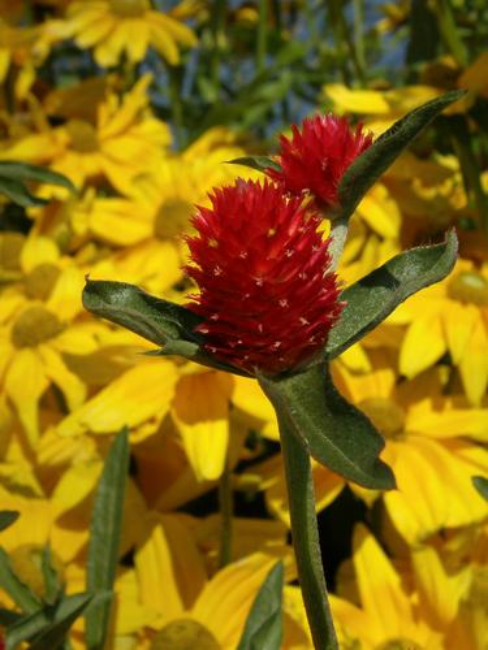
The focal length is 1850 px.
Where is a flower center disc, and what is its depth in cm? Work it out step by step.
Pixel: (35, 326)
Opposite edges: (12, 337), (57, 317)
Apparent span = √((57 - 12)² + (337 - 317)²) = 49 px
Physical span ≈ 1.6 cm
Depth = focal length · physical span / apparent span = 1850 · 1.6 / 49 = 60.4 cm
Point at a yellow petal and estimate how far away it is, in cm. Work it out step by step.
Pixel: (125, 401)
Opposite edges: (60, 434), (176, 373)
Apparent span = √((176 - 60)² + (434 - 373)²) = 131 px
Physical span ≈ 3.8 cm
Depth = focal length · physical span / apparent span = 1850 · 3.8 / 131 = 53.7 cm
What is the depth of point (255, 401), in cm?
53.1
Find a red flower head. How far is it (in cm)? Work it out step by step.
Pixel: (262, 278)
Opposite edges: (241, 180), (280, 371)
Apparent span = √((280 - 241)² + (371 - 180)²) = 195 px
Physical span ≈ 3.7 cm
Depth = focal length · physical span / apparent span = 1850 · 3.7 / 195 = 35.1 cm
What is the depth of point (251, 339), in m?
0.35
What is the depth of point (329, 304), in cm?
35.5
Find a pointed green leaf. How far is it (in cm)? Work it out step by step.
Pixel: (151, 320)
Opposite edges: (86, 284), (247, 375)
Apparent span = √((247 - 86)² + (375 - 284)²) = 185 px
Physical span ≈ 3.6 cm
Depth = focal length · physical span / apparent span = 1850 · 3.6 / 185 = 36.0 cm
